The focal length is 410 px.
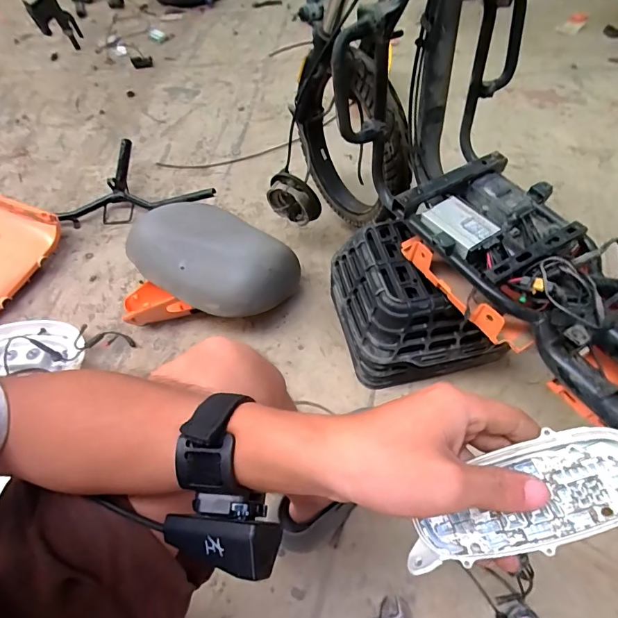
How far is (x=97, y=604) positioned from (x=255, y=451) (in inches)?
7.96

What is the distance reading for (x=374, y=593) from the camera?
0.605 m

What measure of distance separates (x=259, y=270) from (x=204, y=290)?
0.108 metres

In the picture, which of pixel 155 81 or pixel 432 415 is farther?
pixel 155 81

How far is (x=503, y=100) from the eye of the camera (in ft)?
4.322

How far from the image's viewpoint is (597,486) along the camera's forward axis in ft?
0.695

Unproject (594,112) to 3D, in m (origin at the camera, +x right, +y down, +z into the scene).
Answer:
(0.895, -0.618, 1.283)

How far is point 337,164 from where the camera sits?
1.213 metres

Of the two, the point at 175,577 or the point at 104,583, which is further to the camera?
the point at 175,577

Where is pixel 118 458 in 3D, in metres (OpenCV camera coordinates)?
(-0.115, 0.090, 0.247)

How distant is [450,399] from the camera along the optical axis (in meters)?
0.221

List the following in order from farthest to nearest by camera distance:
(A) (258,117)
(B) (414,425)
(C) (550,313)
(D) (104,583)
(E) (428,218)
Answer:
1. (A) (258,117)
2. (E) (428,218)
3. (C) (550,313)
4. (D) (104,583)
5. (B) (414,425)

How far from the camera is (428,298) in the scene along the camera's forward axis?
0.638 metres

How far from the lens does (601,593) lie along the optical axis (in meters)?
0.596

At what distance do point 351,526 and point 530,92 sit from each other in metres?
1.450

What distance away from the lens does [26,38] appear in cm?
138.0

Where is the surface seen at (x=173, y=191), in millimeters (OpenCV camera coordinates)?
(-354, -308, 1071)

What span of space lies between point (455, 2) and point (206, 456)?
2.052ft

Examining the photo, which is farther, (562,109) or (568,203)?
(562,109)

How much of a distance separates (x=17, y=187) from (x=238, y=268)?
78.2cm

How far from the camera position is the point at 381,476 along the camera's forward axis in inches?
7.94

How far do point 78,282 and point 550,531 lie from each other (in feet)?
3.244

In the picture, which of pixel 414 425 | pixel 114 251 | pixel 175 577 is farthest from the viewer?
pixel 114 251
